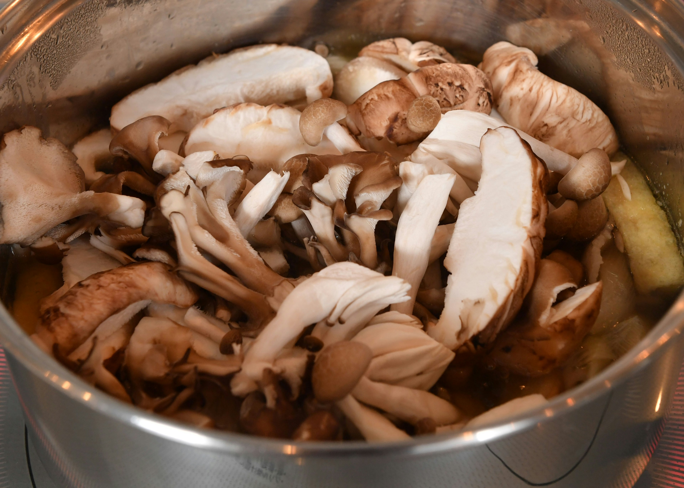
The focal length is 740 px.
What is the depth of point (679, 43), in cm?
22.0
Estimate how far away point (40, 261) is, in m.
0.214
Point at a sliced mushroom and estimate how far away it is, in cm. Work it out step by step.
Position in the image: (487, 230)
Opposite edges: (456, 346), (522, 139)
Size in the image = √((522 - 456)² + (346 - 139)²) = 217 px
Physical size ≈ 5.8 cm
Distance from the camera = focal length · physical size / size in the image = 740 · 5.8 / 217 = 19.8 cm
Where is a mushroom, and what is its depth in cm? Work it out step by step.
Position in the image: (228, 85)
Opposite edges: (111, 111), (327, 64)
Size in the image = √((327 - 111)² + (111 - 64)²) = 221 px
Physical size ≈ 8.0 cm
Distance from the camera = focal length · physical size / size in the image = 740 · 8.0 / 221 = 26.8 cm
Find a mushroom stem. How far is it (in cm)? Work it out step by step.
Position in the image: (215, 276)
Opposite edges: (169, 218), (265, 322)
Size in the image = √((265 - 169)² + (322 - 218)²) = 142 px
Physical size ≈ 3.7 cm
Distance from the camera = focal length · physical size / size in the image = 740 · 3.7 / 142 = 19.3 cm
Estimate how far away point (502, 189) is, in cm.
20.2
